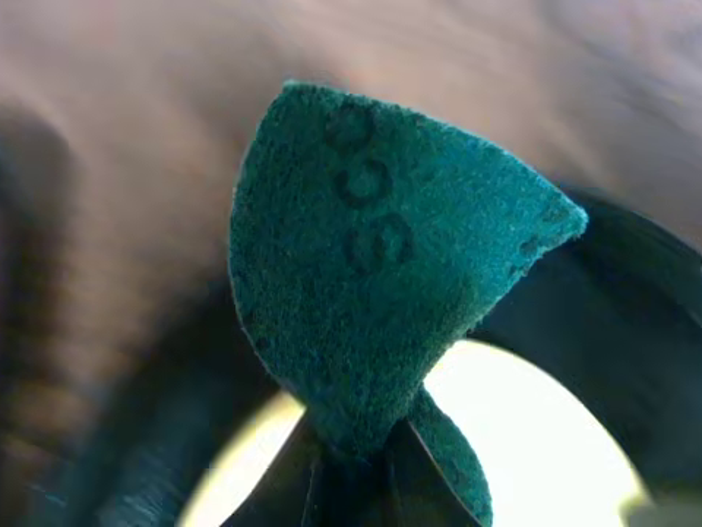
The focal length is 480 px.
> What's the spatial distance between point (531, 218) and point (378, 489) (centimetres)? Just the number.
5.2
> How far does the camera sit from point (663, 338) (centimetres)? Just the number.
23.7
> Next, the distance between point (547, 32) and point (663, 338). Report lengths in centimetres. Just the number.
18.5
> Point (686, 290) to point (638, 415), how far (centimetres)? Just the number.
7.2
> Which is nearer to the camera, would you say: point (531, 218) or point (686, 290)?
point (531, 218)
